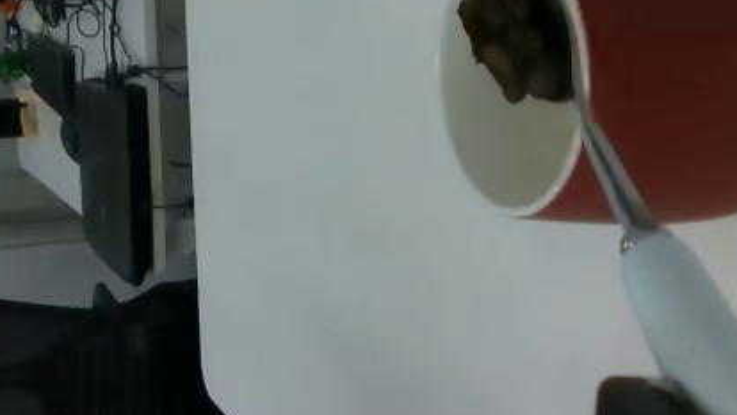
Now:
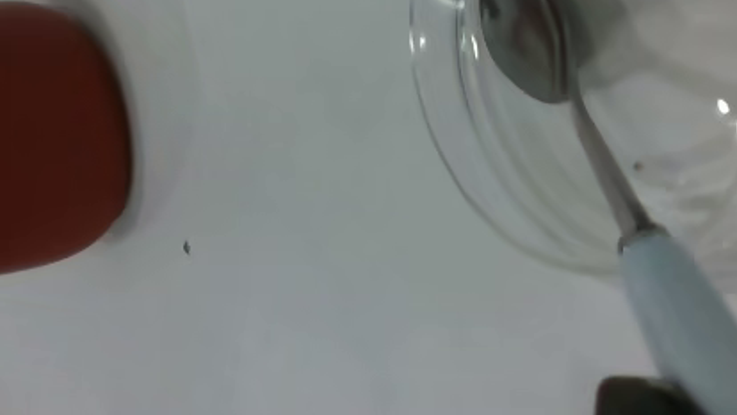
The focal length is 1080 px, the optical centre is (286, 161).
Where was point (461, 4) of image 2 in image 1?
out of view
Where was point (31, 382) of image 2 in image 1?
[493, 243]
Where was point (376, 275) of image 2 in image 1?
out of view
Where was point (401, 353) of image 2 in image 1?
out of view
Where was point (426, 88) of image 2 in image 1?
out of view
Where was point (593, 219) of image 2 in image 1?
out of view
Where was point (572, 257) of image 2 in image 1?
out of view
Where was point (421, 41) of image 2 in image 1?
out of view
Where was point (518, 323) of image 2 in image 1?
out of view
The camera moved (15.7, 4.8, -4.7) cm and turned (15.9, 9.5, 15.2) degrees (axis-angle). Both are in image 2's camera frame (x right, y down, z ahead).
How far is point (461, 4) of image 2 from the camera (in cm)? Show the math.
Same point in image 1: out of view, so can't triangulate
Depth by eye ≈ 22.6 cm
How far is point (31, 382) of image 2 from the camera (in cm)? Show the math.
Same point in image 1: (493, 243)
Lens distortion: small
Corrected for the turn = (493, 243) rotated by (-15.9, -9.5, -15.2) degrees = (374, 514)
Parallax in x = 374 - 31 = 343 px
Pixels from centre = 374 - 286 = 88 px
Depth = (focal length * move right - pixels from centre * move ahead) / parallax = (1080 * 15.7 - 88 * (-4.7)) / 343 = (16956 - (-413.6)) / 343 = 17369.6 / 343 = 50.6 cm
